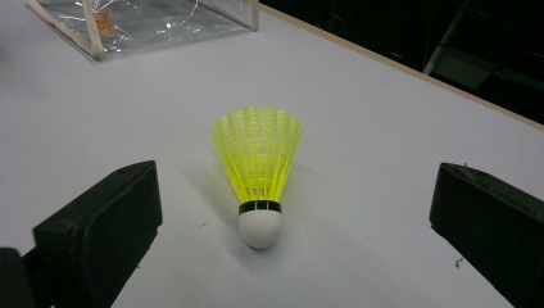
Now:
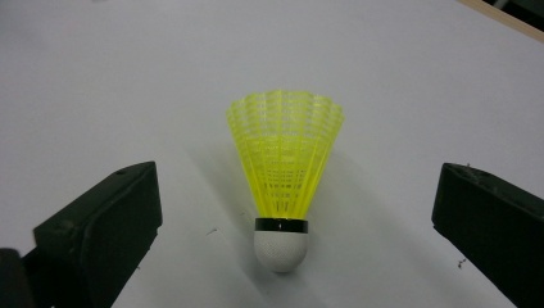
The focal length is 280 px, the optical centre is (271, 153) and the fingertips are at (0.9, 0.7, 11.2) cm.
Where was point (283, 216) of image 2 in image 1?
[261, 198]
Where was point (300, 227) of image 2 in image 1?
[276, 208]
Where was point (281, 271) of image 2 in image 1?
[263, 247]
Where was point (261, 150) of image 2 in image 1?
[240, 151]
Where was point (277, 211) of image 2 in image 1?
[256, 195]
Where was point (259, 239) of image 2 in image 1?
[243, 219]
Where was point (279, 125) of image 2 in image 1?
[253, 131]
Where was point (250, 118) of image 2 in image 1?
[231, 128]
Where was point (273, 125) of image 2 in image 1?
[249, 131]
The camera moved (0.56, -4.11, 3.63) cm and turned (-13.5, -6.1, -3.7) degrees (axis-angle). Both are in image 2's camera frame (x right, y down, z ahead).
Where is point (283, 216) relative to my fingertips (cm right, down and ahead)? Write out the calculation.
In image 1: (261, 198)
Lens distortion: small
Corrected for the turn = (261, 198) rotated by (13.5, 6.1, 3.7) degrees = (290, 132)
Shift in y = 132 − 216 = -84 px
Pixels from centre = 132 − 153 = -21 px
Depth = (focal length × move down − pixels from centre × move ahead) / shift = (280 × (-4.11) − (-21) × 3.63) / (-84) = (-1150.8 − (-76.23)) / (-84) = -1074.57 / (-84) = 12.8 cm
Right of the camera = (x − centre x) × depth / focal length = (283 − 271) × 12.8 / 280 = 0.5 cm
Down from the camera = (y − centre y) × depth / focal length = (216 − 153) × 12.8 / 280 = 2.9 cm
Offset = (right, down, depth) − fingertips = (0.5, 2.9, 12.8) − (0.9, 0.7, 11.2) = (-0.4, 2.2, 1.6) cm
Between the fingers? no
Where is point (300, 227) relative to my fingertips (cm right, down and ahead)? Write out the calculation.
In image 1: (276, 208)
Lens distortion: small
Corrected for the turn = (276, 208) rotated by (13.5, 6.1, 3.7) degrees = (304, 143)
Shift in y = 143 − 227 = -84 px
Pixels from centre = 143 − 153 = -10 px
Depth = (focal length × move down − pixels from centre × move ahead) / shift = (280 × (-4.11) − (-10) × 3.63) / (-84) = (-1150.8 − (-36.3)) / (-84) = -1114.5 / (-84) = 13.3 cm
Right of the camera = (x − centre x) × depth / focal length = (300 − 271) × 13.3 / 280 = 1.4 cm
Down from the camera = (y − centre y) × depth / focal length = (227 − 153) × 13.3 / 280 = 3.5 cm
Offset = (right, down, depth) − fingertips = (1.4, 3.5, 13.3) − (0.9, 0.7, 11.2) = (0.5, 2.8, 2.1) cm
Between the fingers? no
